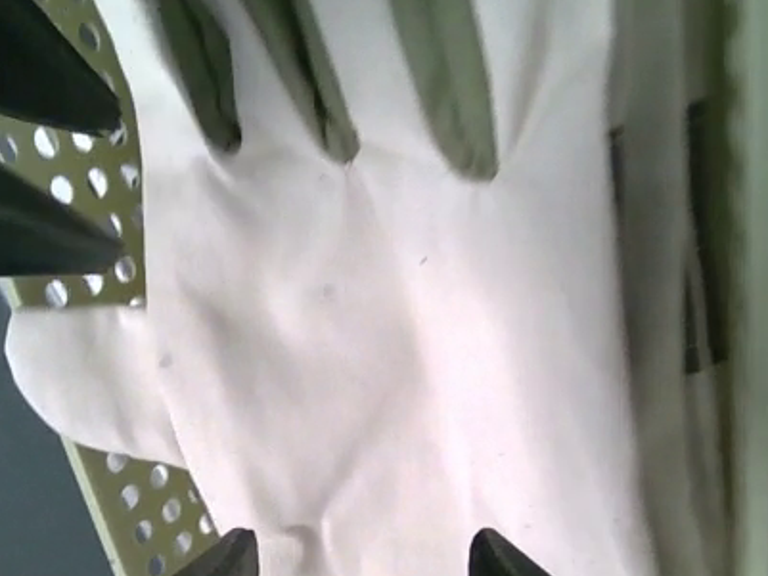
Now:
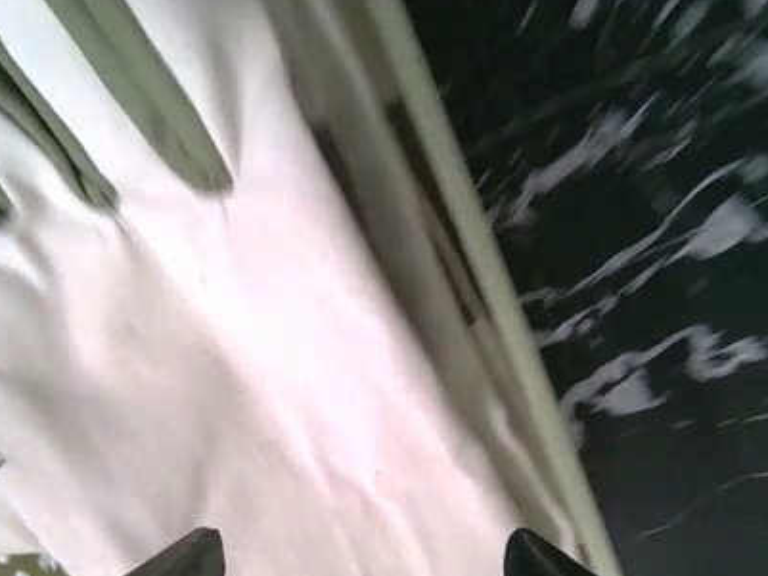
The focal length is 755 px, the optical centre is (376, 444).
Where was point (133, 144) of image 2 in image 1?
[401, 99]
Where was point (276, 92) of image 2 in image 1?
[582, 86]
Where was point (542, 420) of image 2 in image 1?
[755, 530]
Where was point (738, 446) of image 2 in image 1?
out of view
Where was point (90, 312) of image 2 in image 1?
[300, 256]
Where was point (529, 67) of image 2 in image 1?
out of view
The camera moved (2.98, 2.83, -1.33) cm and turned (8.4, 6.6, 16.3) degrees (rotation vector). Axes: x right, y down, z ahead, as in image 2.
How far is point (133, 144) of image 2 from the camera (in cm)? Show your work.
Match in image 1: (401, 99)
Lens distortion: small
Without the rotation = (401, 99) rotated by (-8.4, -6.6, -16.3) degrees = (237, 240)
Shift in x = 237 − 133 = 104 px
Pixels from centre = 237 − 376 = -139 px
Depth = (focal length × move right − pixels from centre × move ahead) ÷ shift = (755 × 2.98 − (-139) × (-1.33)) ÷ 104 = (2249.9 − 184.87) ÷ 104 = 2065.03 ÷ 104 = 19.9 cm
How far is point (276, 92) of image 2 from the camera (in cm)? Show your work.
Match in image 1: (582, 86)
Lens distortion: small
Without the rotation = (582, 86) rotated by (-8.4, -6.6, -16.3) degrees = (398, 190)
Shift in x = 398 − 276 = 122 px
Pixels from centre = 398 − 376 = 22 px
Depth = (focal length × move right − pixels from centre × move ahead) ÷ shift = (755 × 2.98 − 22 × (-1.33)) ÷ 122 = (2249.9 − (-29.26)) ÷ 122 = 2279.16 ÷ 122 = 18.7 cm
